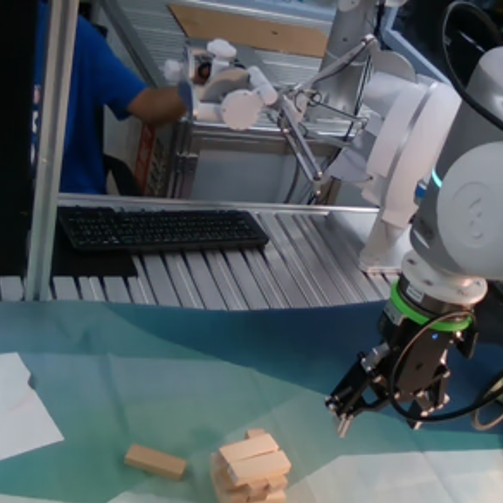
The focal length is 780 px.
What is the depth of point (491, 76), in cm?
65.2
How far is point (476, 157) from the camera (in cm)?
55.0
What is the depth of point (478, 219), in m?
0.550
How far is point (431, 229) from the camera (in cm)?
73.5
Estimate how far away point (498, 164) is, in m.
0.534
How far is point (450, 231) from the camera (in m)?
0.573
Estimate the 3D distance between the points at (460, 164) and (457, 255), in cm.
6.6
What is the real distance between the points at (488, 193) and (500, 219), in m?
0.020
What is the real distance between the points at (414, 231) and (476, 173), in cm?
21.6
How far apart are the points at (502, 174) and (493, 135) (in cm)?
13.4
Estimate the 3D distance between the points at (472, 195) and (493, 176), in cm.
2.1
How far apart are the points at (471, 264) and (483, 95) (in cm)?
17.9
